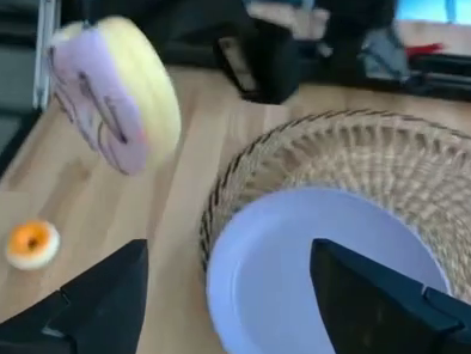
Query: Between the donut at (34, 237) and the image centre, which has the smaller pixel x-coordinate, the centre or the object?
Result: The object.
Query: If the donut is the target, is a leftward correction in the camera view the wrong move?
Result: No.
